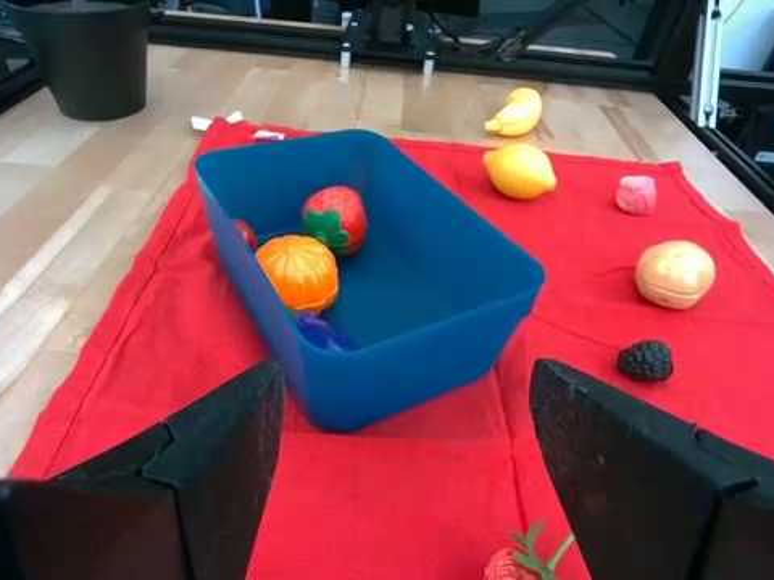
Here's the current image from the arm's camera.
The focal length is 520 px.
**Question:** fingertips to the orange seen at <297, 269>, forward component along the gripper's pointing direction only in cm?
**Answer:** 17.1

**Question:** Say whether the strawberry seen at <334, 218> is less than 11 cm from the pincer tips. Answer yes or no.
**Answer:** No

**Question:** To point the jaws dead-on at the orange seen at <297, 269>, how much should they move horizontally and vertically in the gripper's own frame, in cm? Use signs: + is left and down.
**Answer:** 4.0, 2.8

